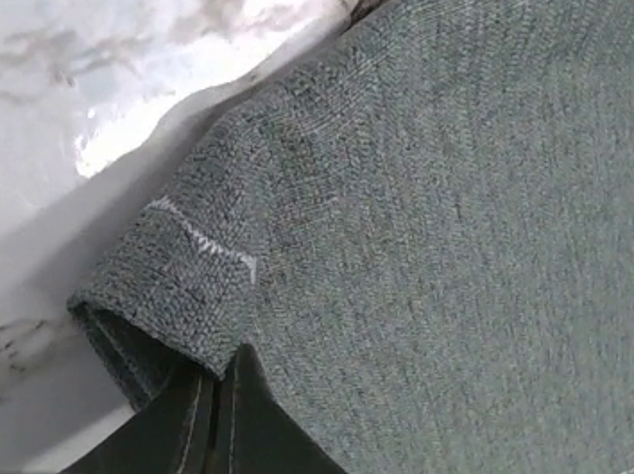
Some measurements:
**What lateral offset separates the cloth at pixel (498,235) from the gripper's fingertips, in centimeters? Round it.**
For the cloth at pixel (498,235): 7 centimeters to the right.

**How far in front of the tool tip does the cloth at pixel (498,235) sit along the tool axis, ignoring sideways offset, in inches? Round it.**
Still 2 inches.

